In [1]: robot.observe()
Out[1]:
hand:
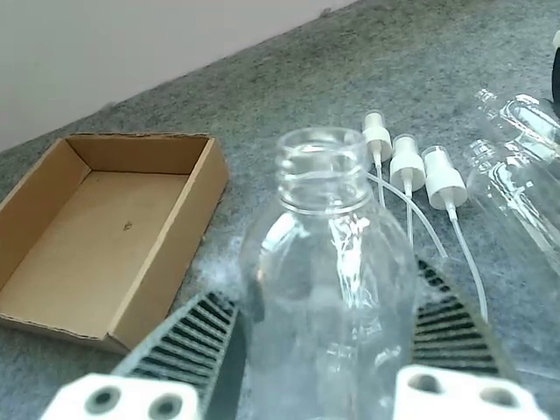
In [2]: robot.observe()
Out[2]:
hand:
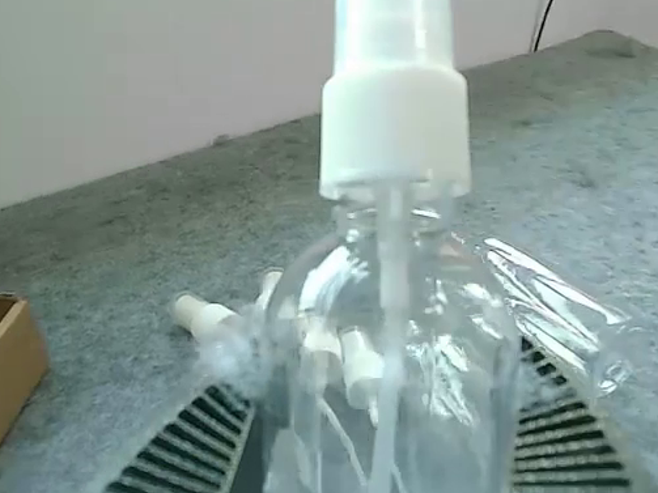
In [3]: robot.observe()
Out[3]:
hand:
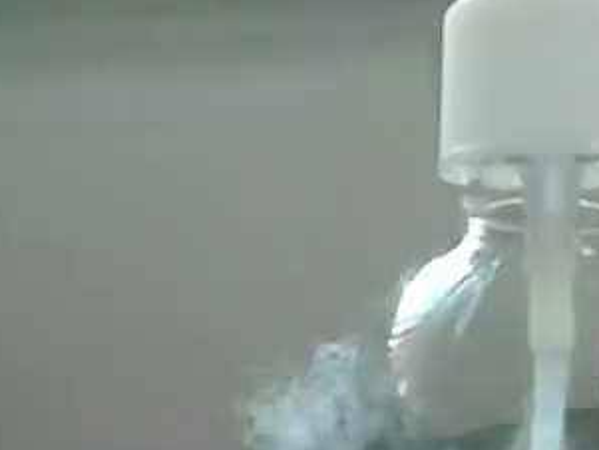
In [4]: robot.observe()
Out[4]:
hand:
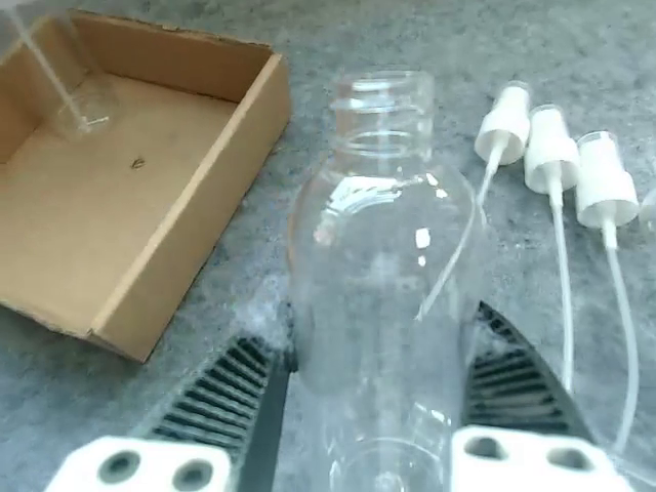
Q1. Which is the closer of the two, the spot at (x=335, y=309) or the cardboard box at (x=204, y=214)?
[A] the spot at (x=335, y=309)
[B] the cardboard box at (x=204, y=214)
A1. [A]

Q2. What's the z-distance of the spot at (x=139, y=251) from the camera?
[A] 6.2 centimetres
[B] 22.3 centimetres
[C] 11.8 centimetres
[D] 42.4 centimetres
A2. [B]

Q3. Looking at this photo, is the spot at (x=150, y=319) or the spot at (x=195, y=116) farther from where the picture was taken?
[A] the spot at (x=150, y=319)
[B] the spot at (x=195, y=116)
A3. [B]

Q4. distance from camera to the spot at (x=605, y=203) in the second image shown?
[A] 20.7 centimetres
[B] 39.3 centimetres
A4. [B]

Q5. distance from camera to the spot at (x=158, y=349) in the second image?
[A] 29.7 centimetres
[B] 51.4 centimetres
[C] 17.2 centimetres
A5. [A]

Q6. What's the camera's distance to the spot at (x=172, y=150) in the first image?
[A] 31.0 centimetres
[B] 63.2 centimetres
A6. [A]

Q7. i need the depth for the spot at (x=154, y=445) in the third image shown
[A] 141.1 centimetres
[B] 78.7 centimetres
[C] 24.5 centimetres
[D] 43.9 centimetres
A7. [D]

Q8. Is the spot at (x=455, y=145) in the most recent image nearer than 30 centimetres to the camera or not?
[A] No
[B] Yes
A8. [B]

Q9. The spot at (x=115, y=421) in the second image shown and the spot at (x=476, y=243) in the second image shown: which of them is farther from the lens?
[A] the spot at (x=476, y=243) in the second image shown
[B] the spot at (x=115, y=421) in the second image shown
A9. [A]

